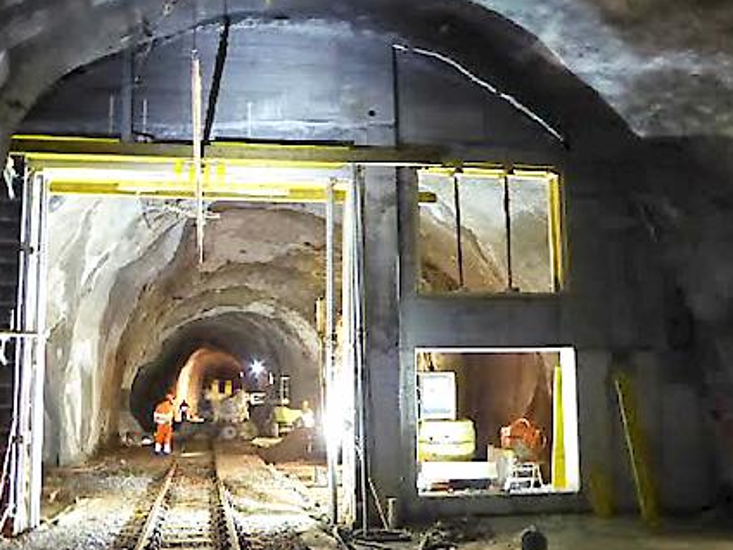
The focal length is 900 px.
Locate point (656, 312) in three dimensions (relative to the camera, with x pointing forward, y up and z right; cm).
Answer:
(1137, -46, 357)

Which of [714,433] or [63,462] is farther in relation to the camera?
[63,462]

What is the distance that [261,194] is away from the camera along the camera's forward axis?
40.6ft

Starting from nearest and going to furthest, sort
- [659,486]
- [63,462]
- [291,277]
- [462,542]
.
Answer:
1. [462,542]
2. [659,486]
3. [63,462]
4. [291,277]

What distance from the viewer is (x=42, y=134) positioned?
10.2 m

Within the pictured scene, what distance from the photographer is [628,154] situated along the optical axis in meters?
11.4

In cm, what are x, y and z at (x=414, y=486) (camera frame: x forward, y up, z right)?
(1030, -242, 54)

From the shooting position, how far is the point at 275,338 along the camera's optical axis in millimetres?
28698

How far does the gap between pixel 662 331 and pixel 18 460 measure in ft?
25.6

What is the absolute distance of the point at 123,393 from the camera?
82.9ft

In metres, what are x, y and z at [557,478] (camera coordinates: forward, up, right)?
(12.06, -2.69, 2.52)

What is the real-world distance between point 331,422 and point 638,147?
4968 millimetres

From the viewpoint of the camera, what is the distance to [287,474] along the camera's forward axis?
1616 centimetres

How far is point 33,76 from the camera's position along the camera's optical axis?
8891 millimetres

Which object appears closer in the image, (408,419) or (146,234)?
(408,419)

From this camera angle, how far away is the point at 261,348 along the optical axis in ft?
105

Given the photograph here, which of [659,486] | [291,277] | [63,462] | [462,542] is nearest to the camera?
[462,542]

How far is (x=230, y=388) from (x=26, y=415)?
30.0 m

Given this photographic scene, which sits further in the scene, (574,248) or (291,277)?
(291,277)

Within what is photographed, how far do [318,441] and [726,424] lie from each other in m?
11.0

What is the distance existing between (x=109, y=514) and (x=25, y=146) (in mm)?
4679

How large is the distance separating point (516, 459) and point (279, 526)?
4213mm

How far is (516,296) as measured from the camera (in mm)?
11028
